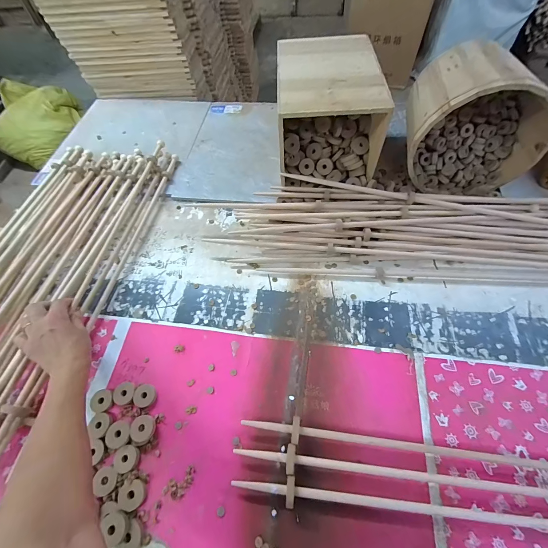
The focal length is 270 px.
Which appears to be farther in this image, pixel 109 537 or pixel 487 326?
pixel 487 326

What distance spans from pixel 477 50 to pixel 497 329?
520 millimetres

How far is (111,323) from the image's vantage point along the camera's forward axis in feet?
1.673

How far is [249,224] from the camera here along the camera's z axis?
60.8cm

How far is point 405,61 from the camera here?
1.697 m

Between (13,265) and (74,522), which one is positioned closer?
(74,522)

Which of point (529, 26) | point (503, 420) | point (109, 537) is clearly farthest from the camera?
point (529, 26)

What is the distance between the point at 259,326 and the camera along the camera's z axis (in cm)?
49.7

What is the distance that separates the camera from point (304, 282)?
53.4 centimetres

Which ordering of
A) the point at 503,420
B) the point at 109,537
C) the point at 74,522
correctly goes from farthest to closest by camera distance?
1. the point at 503,420
2. the point at 109,537
3. the point at 74,522

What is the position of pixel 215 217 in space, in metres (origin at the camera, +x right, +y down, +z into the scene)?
(-0.137, -0.132, 0.630)

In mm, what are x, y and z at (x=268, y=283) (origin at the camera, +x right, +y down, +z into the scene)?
(-12, 18, 539)

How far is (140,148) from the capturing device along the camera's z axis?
754 millimetres

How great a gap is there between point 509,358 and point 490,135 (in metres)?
0.440

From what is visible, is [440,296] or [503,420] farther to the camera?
[440,296]

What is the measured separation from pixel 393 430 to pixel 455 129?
58.8 centimetres

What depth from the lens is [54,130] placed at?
5.134ft

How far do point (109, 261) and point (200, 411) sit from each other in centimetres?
37.1

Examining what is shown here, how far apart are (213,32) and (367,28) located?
3.593 ft

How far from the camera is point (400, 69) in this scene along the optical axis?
174.1 cm

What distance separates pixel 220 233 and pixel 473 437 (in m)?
0.565

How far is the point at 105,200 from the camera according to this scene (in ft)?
2.127

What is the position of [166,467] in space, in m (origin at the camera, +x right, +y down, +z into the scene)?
(-0.158, 0.284, 0.396)
